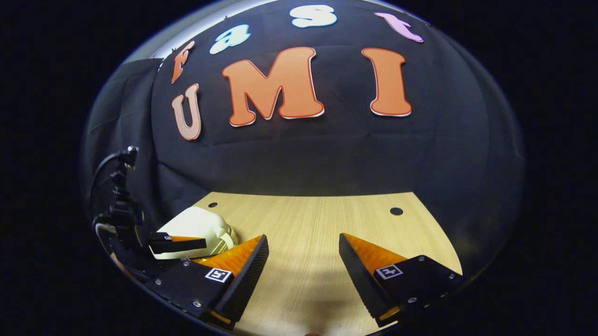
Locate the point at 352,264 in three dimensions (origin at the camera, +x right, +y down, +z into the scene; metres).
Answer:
(0.043, 0.084, 0.095)

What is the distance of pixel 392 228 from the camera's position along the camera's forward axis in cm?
40.3

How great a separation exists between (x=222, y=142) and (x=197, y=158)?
0.202 meters

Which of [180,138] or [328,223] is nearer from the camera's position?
[328,223]

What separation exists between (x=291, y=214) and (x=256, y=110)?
44.6 cm

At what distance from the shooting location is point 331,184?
605 millimetres

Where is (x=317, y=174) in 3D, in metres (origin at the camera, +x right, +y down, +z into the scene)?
(0.070, 0.027, 0.592)

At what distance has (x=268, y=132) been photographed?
53.3 cm

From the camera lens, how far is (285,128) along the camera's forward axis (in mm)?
517

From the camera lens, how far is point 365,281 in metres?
0.064

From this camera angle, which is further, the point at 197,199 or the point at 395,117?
the point at 197,199

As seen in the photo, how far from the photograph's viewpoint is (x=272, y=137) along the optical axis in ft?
1.777

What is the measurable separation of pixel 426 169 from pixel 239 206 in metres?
0.836

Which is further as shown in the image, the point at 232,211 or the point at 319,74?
the point at 232,211

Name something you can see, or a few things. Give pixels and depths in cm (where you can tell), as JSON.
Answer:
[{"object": "suitcase", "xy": [194, 226]}, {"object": "booth wall", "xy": [326, 153], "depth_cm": 54.3}]

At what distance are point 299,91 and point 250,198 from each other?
562 millimetres

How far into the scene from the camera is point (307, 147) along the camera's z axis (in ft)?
1.775

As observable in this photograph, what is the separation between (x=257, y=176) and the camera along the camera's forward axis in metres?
0.644
